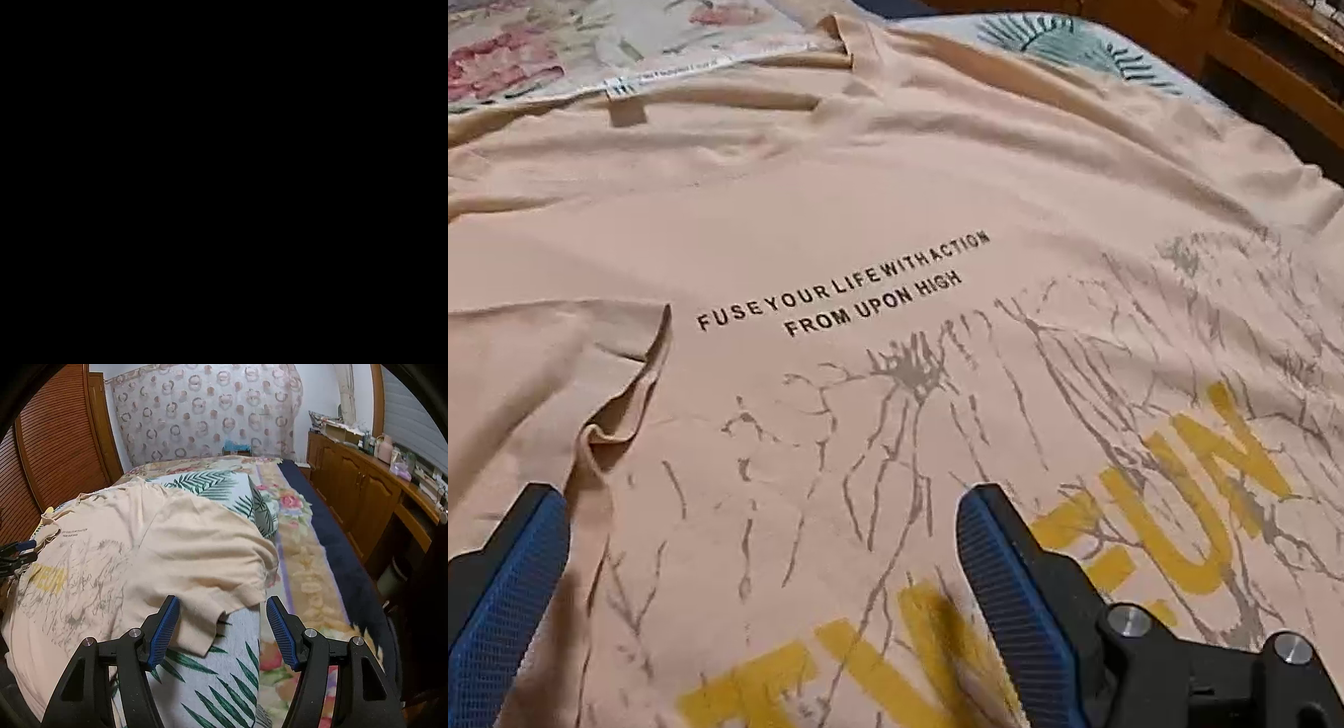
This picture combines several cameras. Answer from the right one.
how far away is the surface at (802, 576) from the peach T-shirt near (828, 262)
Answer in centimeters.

10.4

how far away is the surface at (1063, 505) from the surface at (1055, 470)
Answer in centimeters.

1.0

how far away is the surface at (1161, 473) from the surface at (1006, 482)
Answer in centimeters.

5.1

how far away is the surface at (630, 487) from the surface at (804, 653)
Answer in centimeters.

5.8

